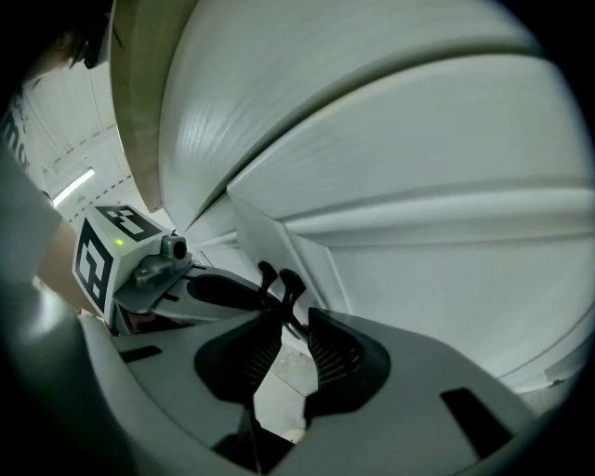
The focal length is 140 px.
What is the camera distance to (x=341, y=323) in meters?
0.076

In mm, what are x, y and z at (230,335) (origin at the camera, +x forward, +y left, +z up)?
(59, 33, -49)

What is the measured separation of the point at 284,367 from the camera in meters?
0.524

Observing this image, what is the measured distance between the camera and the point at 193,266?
0.423ft

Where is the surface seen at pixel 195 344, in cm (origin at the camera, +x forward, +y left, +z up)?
(4.6, 4.5, -4.8)

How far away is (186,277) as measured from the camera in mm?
109

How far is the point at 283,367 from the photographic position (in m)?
0.527

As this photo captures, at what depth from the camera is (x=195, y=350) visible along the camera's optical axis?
43 mm

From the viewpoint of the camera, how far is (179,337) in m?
0.047

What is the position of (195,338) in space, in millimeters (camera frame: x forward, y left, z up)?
(49, 47, -48)

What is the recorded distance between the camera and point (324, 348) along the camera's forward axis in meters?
0.079

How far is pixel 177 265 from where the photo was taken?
0.347 ft
